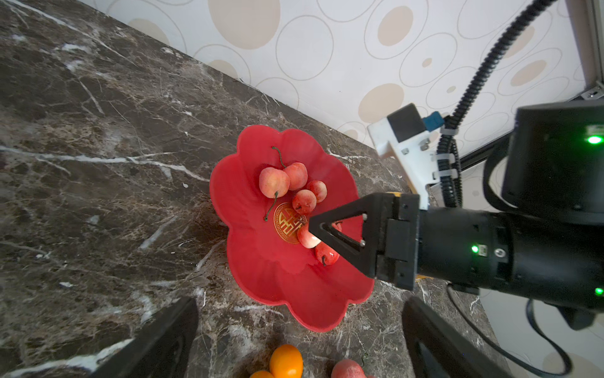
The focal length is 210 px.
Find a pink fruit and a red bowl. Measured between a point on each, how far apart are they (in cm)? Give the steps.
Pink fruit: at (273, 183), depth: about 27.9 cm
Red bowl: at (280, 274), depth: about 25.7 cm
Difference across the image: about 10.5 cm
Depth difference = 27.9 - 25.7 = 2.2 cm
Total distance = sqrt(difference across the image^2 + depth difference^2) = sqrt(10.5^2 + 2.2^2) = 10.7 cm
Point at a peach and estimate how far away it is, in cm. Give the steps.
Position in the image: (305, 200)
Edge pixels: (295, 210), (313, 193)
Size in pixels = sqrt((313 - 295)^2 + (210 - 193)^2) = 25 px
Actual size: about 3.5 cm
Distance from the camera = focal length * actual size / size in pixels = 210 * 3.5 / 25 = 29.4 cm
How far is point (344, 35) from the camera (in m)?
0.371
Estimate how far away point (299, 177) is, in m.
0.313
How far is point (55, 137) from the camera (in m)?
0.198
